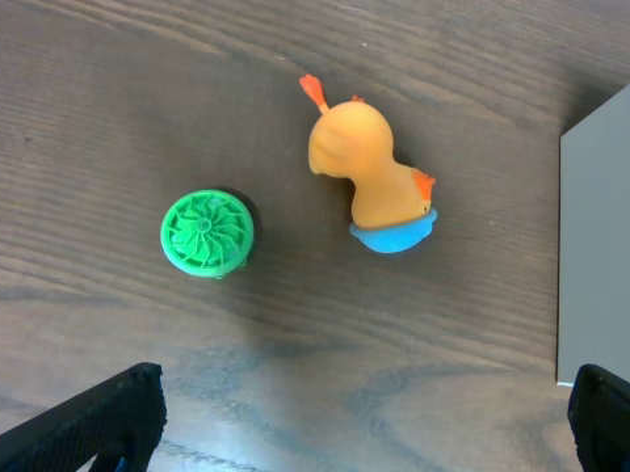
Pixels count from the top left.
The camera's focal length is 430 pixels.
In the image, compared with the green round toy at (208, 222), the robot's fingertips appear lower.
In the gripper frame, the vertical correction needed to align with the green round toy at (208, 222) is 2.8 centimeters down.
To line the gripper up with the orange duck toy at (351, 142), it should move 0.5 centimeters to the left and 1.2 centimeters up.
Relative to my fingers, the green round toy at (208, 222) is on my left.
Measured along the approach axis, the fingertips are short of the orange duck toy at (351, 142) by 17.9 centimeters.
